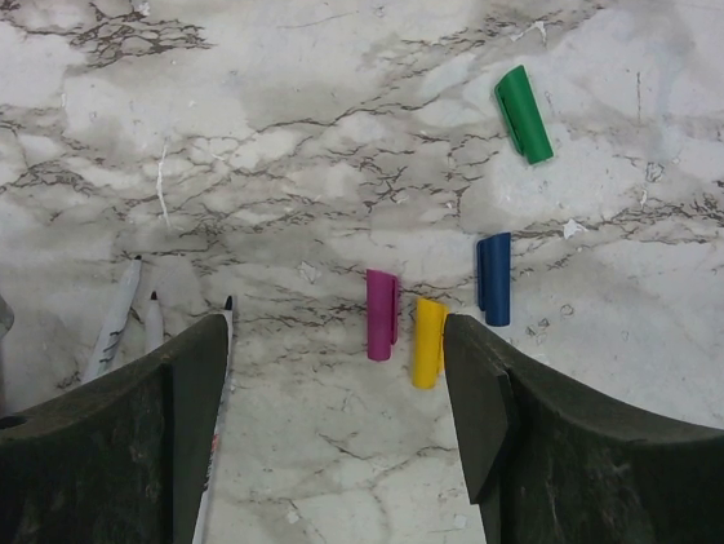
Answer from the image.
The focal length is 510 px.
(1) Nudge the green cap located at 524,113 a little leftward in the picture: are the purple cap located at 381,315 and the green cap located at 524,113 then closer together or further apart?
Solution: Closer together
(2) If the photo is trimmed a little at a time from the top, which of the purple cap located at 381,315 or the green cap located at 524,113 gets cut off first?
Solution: The green cap
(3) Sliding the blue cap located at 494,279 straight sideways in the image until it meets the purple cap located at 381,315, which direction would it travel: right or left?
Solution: Left
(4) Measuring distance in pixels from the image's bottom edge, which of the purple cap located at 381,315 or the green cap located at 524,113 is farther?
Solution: The green cap
